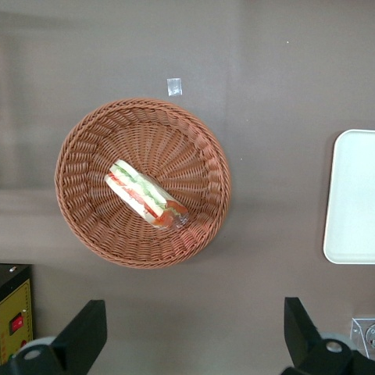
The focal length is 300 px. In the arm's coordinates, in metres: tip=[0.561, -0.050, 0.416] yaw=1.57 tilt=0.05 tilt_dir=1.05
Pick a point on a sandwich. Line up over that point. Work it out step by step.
Sandwich: at (147, 196)
Spot straight below the gripper: (197, 178)
Gap right in the image ≈ -0.077 m
Gap up in the image ≈ -0.013 m
Image right, in the arm's axes = (cos(yaw), sin(yaw)) = (cos(1.57), sin(1.57)) = (0.001, 1.000)
Image up, in the arm's axes = (-sin(yaw), cos(yaw)) = (-1.000, 0.001)
Move = gap right × image right + gap up × image up = -0.077 × (0.001, 1.000) + (-0.013) × (-1.000, 0.001) = (0.013, -0.077) m
New position = tip + move = (0.561, -0.050) + (0.013, -0.077) = (0.574, -0.127) m
Length of the move = √(0.013² + (-0.077)²) = 0.078 m
Lined up already (within 0.02 m)? 0.078 ≥ 0.02, so no
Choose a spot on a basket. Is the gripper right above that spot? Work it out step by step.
Basket: at (144, 109)
Spot straight below the gripper: (197, 178)
Gap right in the image ≈ -0.085 m
Gap up in the image ≈ 0.121 m
Image right, in the arm's axes = (cos(yaw), sin(yaw)) = (cos(1.57), sin(1.57)) = (0.001, 1.000)
Image up, in the arm's axes = (-sin(yaw), cos(yaw)) = (-1.000, 0.001)
Move = gap right × image right + gap up × image up = -0.085 × (0.001, 1.000) + 0.121 × (-1.000, 0.001) = (-0.121, -0.085) m
New position = tip + move = (0.561, -0.050) + (-0.121, -0.085) = (0.440, -0.135) m
Length of the move = √((-0.121)² + (-0.085)²) = 0.148 m
Lined up (within 0.02 m)? 0.148 ≥ 0.02, so no
